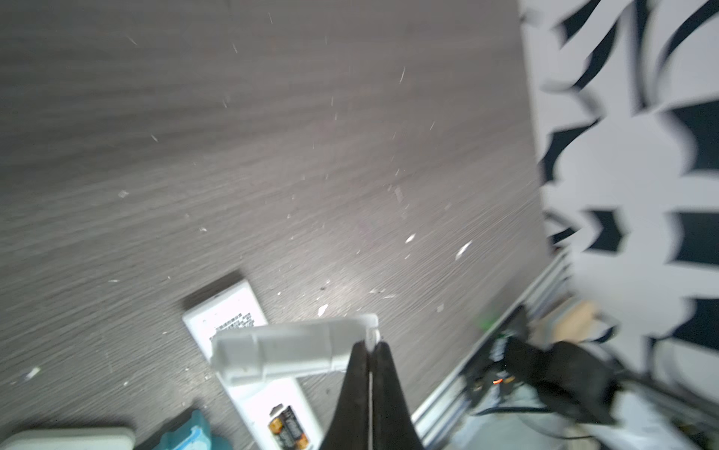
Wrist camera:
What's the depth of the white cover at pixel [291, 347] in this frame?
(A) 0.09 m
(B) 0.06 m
(A) 0.09 m
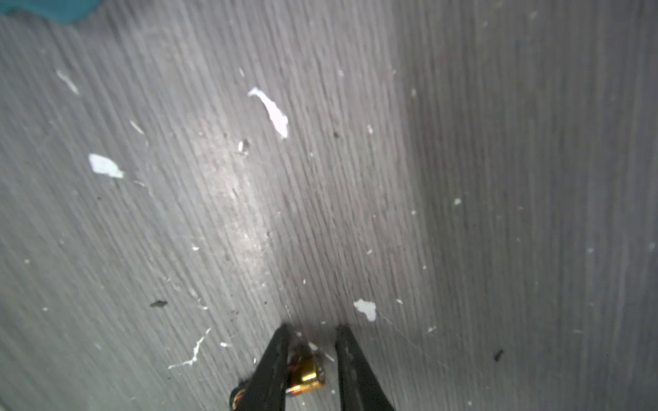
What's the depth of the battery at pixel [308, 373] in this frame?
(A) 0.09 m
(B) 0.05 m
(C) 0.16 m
(A) 0.09 m
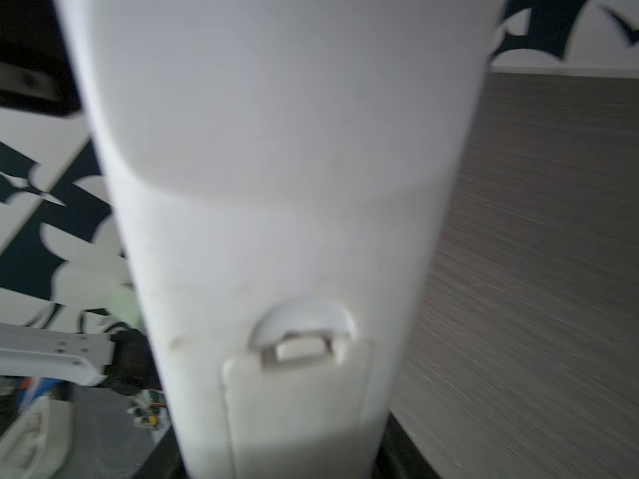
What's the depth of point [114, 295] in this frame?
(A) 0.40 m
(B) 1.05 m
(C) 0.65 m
(C) 0.65 m
